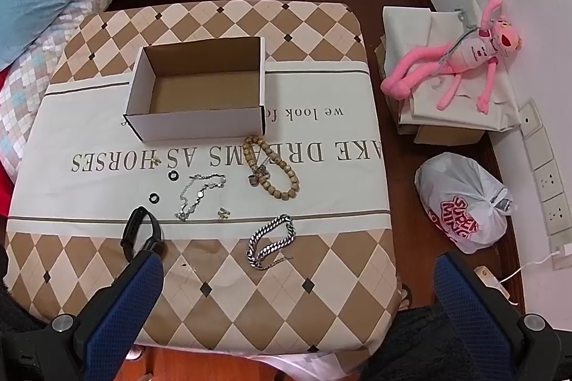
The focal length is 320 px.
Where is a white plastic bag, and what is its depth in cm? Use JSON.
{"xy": [468, 203], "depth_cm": 70.2}
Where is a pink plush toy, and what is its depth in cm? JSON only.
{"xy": [497, 40], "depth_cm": 68.5}
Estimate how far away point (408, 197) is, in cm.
89.2
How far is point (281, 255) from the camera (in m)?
0.372
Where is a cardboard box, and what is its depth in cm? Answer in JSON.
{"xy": [206, 87], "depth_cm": 46.0}
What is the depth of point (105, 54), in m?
0.484
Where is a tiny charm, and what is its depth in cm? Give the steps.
Pixel: (258, 172)
Opposite edges: (242, 147), (293, 197)
Size in the image = √((293 − 242)² + (197 − 147)²) = 71 px
True size ≈ 9.3 cm
Depth = focal length × true size ÷ size in the image = 320 × 9.3 ÷ 71 = 41.9 cm
